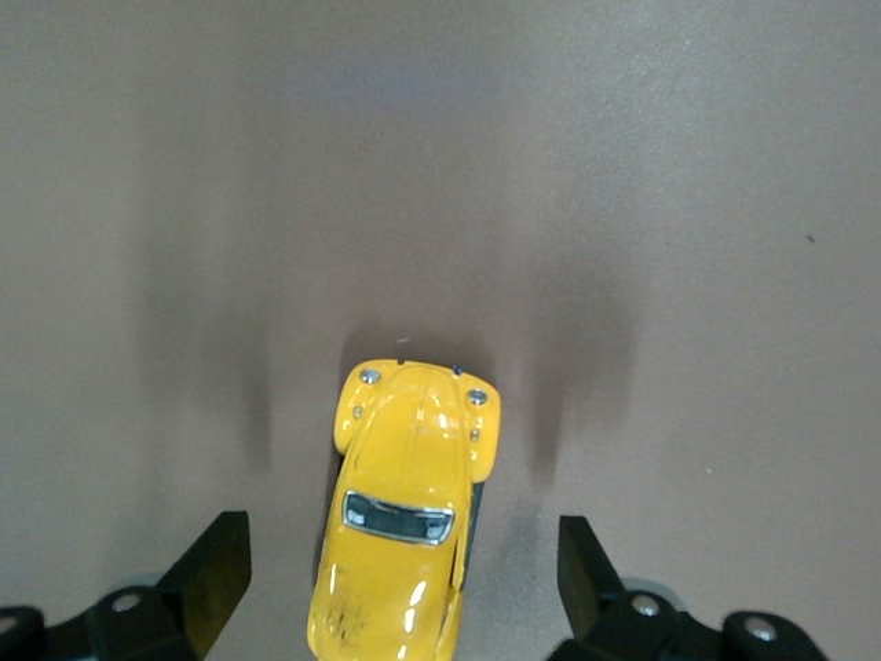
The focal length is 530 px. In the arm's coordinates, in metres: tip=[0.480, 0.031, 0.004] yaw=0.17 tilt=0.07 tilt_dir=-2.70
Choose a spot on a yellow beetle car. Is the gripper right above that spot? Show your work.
Yellow beetle car: pixel (404, 522)
Going straight down, the gripper lands at: (408, 526)
Gap right in the image ≈ 0.001 m
Gap up in the image ≈ 0.011 m
Image right, in the arm's axes = (cos(yaw), sin(yaw)) = (cos(0.17), sin(0.17)) = (0.986, 0.169)
Image up, in the arm's axes = (-sin(yaw), cos(yaw)) = (-0.169, 0.986)
Move = gap right * image right + gap up * image up = 0.001 * (0.986, 0.169) + 0.011 * (-0.169, 0.986) = (-0.001, 0.011) m
Target = tip + move = (0.480, 0.031) + (-0.001, 0.011) = (0.479, 0.042) m
Distance to move = sqrt((-0.001)^2 + 0.011^2) = 0.011 m
Lined up (within 0.02 m)? 0.011 < 0.02, so yes
